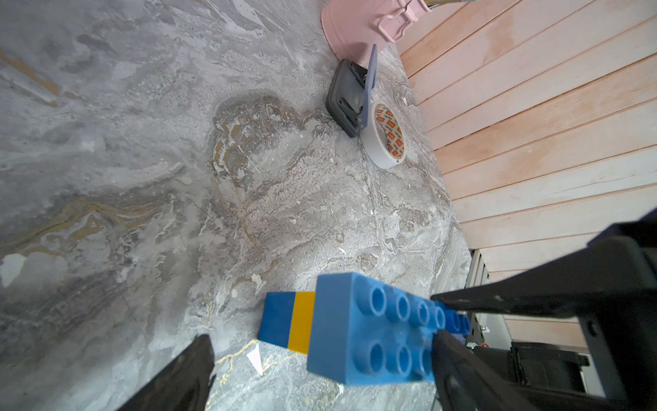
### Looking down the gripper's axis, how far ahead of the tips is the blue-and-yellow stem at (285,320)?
about 0.041 meters

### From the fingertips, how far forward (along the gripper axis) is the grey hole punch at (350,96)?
about 0.265 meters

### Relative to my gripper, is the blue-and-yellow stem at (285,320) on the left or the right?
left

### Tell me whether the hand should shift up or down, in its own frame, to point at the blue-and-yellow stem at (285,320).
down

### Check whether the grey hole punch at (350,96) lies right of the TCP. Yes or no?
yes

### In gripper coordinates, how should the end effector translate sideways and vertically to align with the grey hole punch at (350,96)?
right by 0.036 meters, up by 0.076 meters

